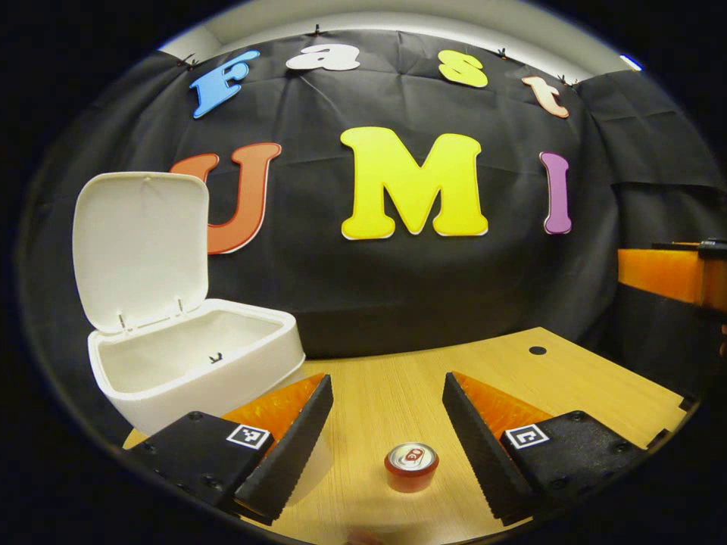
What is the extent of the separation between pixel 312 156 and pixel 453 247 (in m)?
0.394

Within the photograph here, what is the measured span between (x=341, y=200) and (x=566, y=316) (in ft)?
2.638

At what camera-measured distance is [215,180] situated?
1.478ft

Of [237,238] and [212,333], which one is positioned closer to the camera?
[212,333]

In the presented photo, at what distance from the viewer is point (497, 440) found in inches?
2.27

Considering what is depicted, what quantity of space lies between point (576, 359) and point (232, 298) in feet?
2.903

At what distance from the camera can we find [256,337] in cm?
27.8

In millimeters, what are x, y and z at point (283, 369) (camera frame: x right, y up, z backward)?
(-70, -91, -182)

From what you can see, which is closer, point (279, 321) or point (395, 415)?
point (279, 321)

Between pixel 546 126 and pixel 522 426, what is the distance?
0.848 metres

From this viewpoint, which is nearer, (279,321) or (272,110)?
(279,321)

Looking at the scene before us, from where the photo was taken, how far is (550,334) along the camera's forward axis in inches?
21.94

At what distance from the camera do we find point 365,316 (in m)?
0.520

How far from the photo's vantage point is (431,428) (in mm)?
314

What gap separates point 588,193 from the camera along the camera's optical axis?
48.3cm

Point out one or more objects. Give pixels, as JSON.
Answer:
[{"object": "wooden desktop", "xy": [592, 386]}]

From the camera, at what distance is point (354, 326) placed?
523mm

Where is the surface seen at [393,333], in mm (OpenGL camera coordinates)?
(67, -160, -537)
